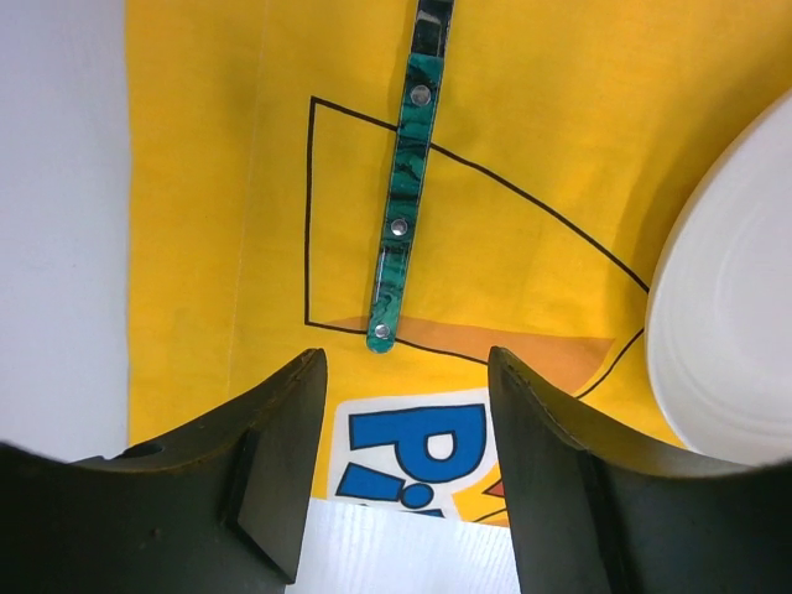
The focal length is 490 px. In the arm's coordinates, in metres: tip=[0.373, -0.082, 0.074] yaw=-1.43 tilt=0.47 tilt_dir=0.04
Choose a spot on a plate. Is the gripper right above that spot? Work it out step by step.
Plate: pixel (719, 321)
Going straight down, the gripper lands at: (400, 297)
Offset right in the image ≈ 0.136 m
Offset up in the image ≈ -0.015 m
Image right, in the arm's axes = (cos(yaw), sin(yaw)) = (cos(-1.43), sin(-1.43)) = (0.140, -0.990)
Image up, in the arm's axes = (-sin(yaw), cos(yaw)) = (0.990, 0.140)
Move = offset right * image right + offset up * image up = 0.136 * (0.140, -0.990) + (-0.015) * (0.990, 0.140) = (0.004, -0.137) m
Goal = tip + move = (0.373, -0.082) + (0.004, -0.137) = (0.377, -0.219) m
Length of the move = sqrt(0.004^2 + (-0.137)^2) = 0.137 m
Lined up (within 0.02 m)? 0.137 >= 0.02, so no
